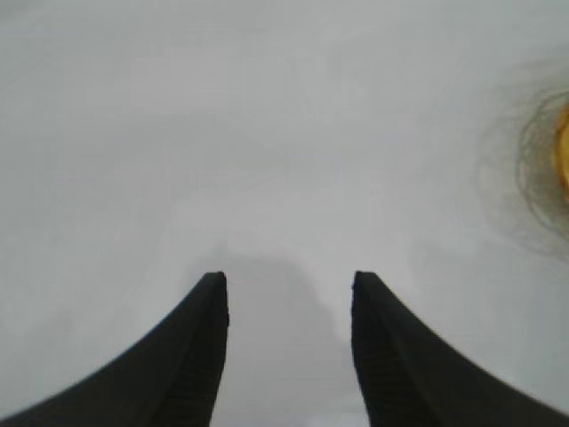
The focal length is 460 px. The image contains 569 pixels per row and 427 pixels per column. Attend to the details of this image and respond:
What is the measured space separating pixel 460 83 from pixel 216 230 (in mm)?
203

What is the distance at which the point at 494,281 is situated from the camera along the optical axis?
11.91 inches

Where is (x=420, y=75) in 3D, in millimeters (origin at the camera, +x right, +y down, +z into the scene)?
(94, -92, 333)

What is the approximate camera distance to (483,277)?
0.304 metres

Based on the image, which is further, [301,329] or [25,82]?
[25,82]

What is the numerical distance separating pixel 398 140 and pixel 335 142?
4.4 cm

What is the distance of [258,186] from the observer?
327mm

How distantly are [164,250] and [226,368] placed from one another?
0.091 meters

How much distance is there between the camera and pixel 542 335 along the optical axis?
0.964 feet

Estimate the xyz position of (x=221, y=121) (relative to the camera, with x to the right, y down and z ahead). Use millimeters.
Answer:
(-50, -60, 339)

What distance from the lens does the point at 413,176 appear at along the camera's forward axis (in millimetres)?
320

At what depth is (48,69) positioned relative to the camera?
0.357 m

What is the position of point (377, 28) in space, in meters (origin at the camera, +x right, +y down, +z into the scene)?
(0.065, -0.129, 0.341)

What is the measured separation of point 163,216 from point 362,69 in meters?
0.179

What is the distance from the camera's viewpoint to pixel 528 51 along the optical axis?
32.8cm

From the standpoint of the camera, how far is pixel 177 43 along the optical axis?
353 mm

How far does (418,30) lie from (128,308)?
0.287 m

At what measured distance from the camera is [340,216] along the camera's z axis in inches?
12.55

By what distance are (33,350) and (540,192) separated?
0.362 meters

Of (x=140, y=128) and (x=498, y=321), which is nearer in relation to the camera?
(x=498, y=321)
